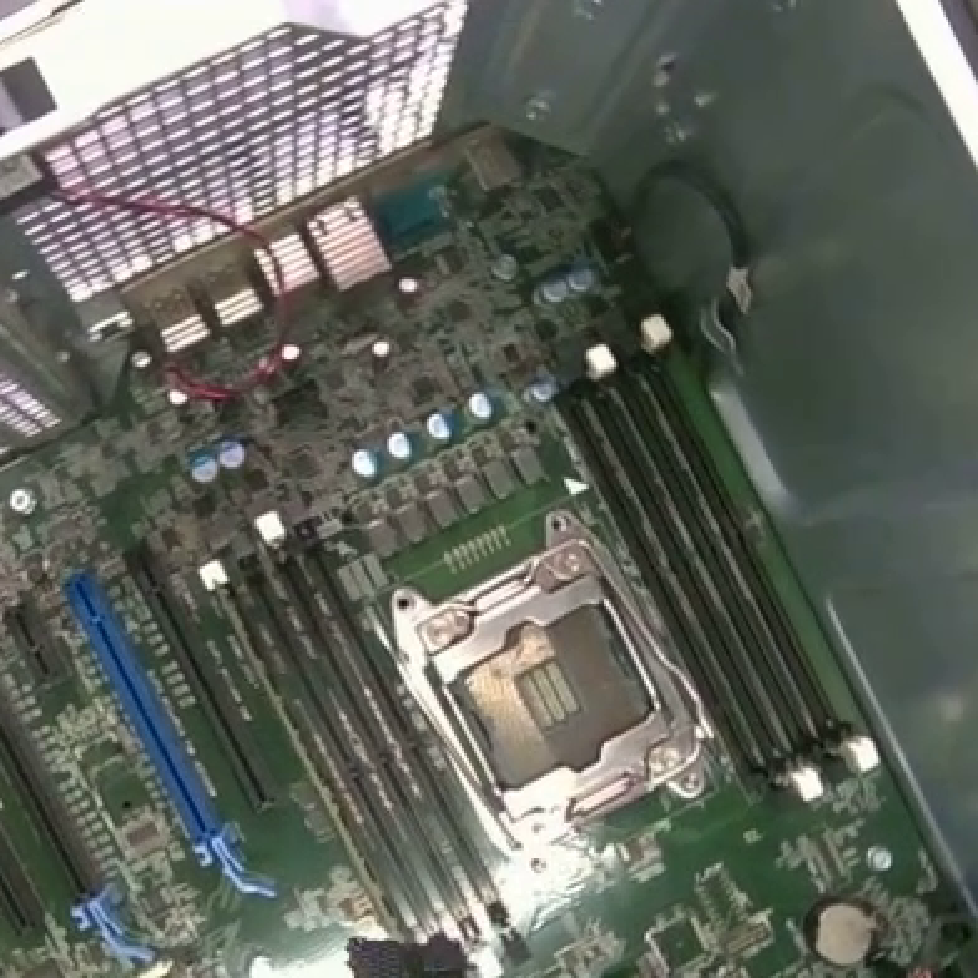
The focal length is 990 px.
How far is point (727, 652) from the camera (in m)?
0.32
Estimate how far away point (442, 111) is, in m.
0.27
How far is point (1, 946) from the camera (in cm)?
30.8
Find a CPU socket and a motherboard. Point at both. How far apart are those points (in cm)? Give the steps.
CPU socket: at (550, 687), depth: about 31.8 cm
Motherboard: at (422, 637), depth: about 31.4 cm
Difference across the image: about 4.4 cm
Depth difference = 31.8 - 31.4 = 0.4 cm
Straight-line distance = sqrt(difference across the image^2 + depth difference^2) = sqrt(4.4^2 + 0.4^2) = 4.4 cm
